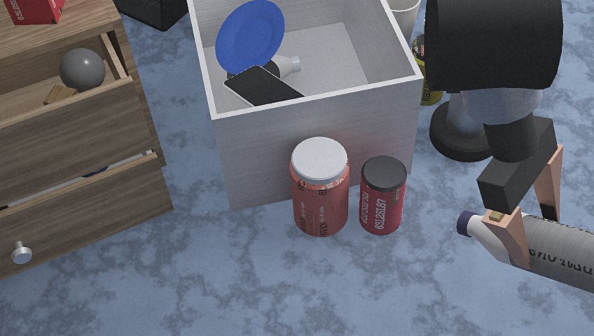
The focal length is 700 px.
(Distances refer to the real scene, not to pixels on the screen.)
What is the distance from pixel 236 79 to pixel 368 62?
246mm

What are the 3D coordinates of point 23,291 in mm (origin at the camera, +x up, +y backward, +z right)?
(-185, -1048, -408)

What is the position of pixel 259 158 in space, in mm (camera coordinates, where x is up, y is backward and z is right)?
(14, -1033, -55)

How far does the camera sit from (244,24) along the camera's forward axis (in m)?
1.262

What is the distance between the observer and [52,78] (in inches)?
42.71

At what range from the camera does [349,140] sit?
104.8 centimetres

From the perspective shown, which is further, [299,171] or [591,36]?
[591,36]

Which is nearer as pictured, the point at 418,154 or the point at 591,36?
the point at 418,154

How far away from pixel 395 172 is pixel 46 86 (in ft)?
1.789

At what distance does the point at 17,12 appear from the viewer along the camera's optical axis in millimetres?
919

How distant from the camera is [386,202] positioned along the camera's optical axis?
100.7cm

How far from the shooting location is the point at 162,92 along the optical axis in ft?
4.241

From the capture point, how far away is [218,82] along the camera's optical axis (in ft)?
4.254

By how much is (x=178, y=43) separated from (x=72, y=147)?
50.8 cm

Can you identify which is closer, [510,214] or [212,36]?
[510,214]

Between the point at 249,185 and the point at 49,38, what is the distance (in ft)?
1.171

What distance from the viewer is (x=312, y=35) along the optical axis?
4.482 feet
